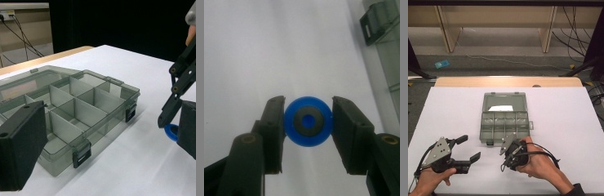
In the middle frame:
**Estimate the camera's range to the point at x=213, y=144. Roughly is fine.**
0.14 metres.

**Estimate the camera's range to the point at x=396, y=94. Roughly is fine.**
0.16 metres.

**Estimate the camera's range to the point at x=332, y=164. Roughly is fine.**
0.15 metres.

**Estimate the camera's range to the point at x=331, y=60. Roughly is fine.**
0.17 metres.

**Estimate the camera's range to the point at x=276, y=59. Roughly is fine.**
0.16 metres.

